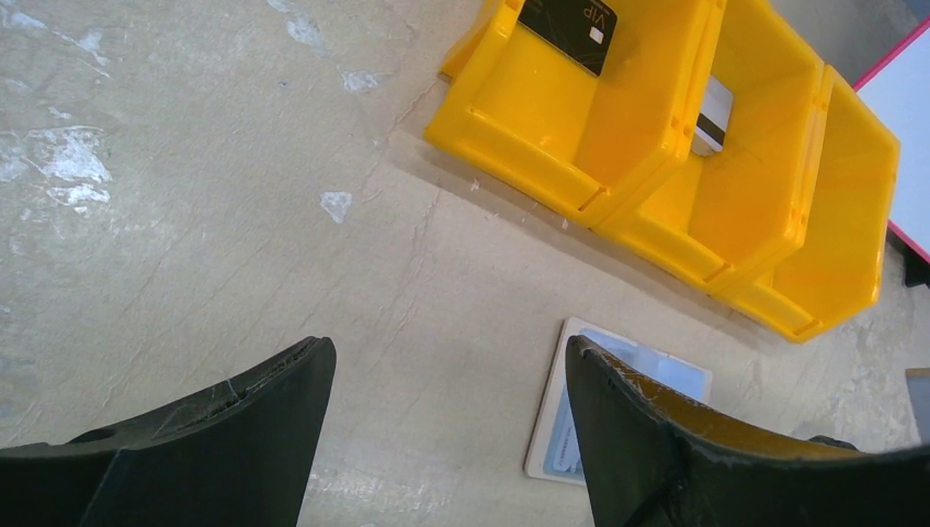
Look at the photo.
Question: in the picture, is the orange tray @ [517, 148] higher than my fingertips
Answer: Yes.

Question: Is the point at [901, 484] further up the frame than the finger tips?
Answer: No.

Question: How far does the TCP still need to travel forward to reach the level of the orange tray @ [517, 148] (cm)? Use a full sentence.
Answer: Looking down the gripper's axis, the fingertips are behind the orange tray @ [517, 148] by 13.3 centimetres.

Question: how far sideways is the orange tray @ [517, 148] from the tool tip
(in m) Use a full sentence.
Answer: Seen from the wrist camera, the orange tray @ [517, 148] is offset from the fingertips by 0.031 metres right.

